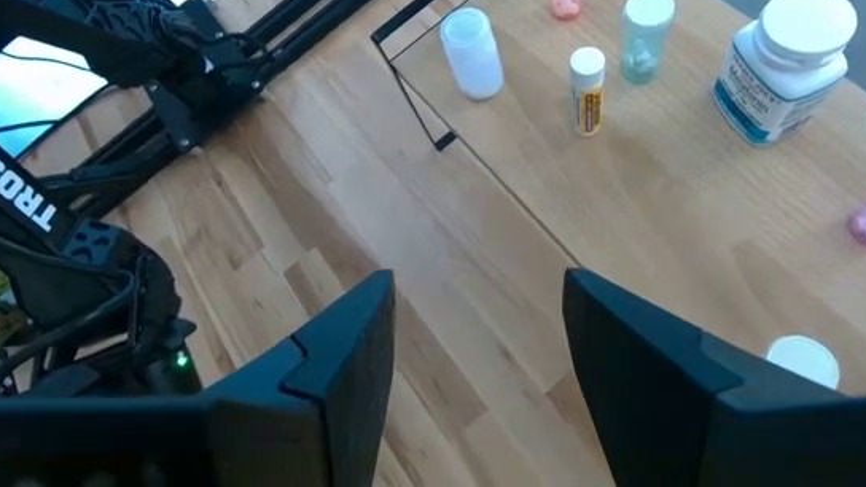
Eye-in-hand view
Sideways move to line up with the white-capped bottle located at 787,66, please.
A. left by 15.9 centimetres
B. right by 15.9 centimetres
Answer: B
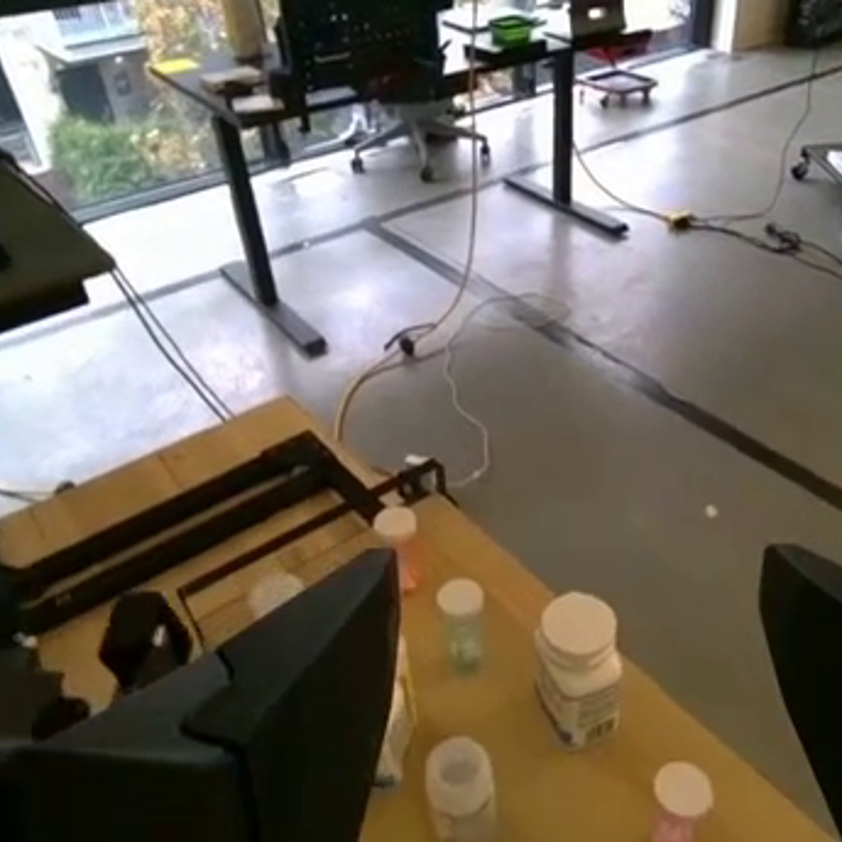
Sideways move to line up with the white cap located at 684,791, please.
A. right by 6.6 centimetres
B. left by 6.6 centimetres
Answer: A
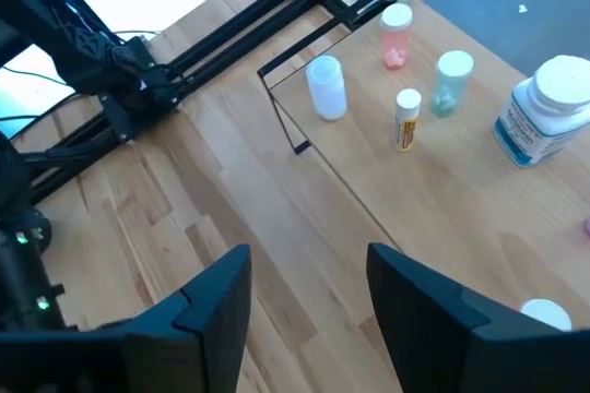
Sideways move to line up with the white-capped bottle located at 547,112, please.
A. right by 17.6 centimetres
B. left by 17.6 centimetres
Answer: A
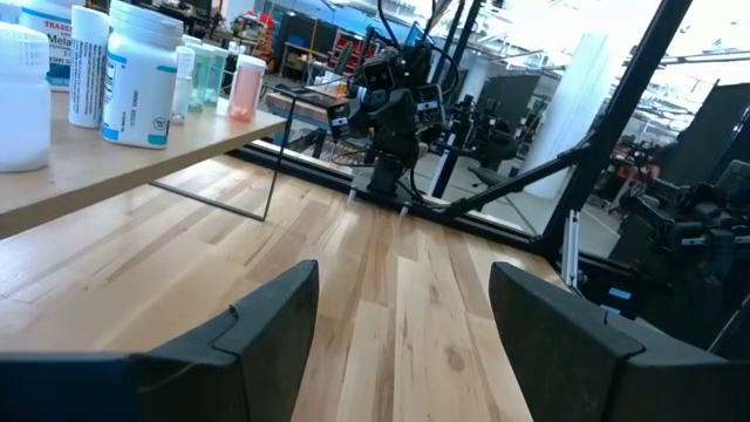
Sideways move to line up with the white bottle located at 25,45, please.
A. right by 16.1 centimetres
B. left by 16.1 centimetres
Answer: B
